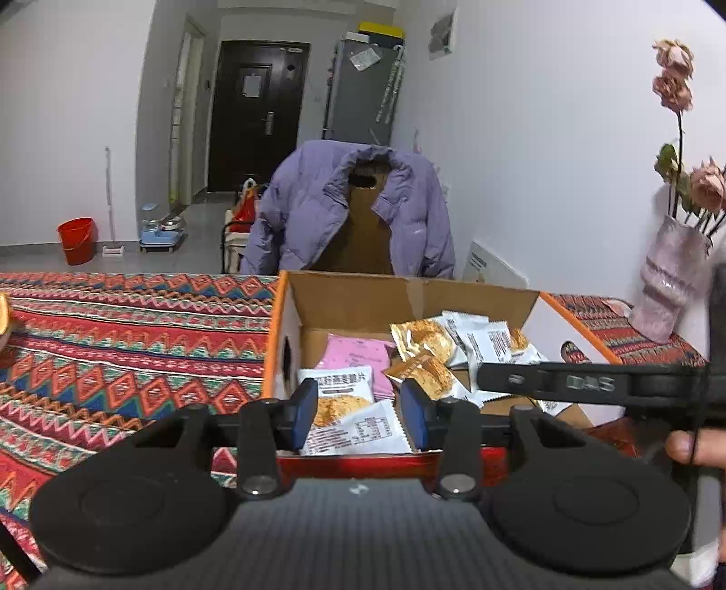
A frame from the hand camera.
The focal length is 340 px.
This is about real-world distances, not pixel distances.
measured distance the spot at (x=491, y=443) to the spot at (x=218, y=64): 480 cm
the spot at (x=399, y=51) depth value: 227 cm
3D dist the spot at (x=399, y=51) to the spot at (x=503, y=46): 155 cm
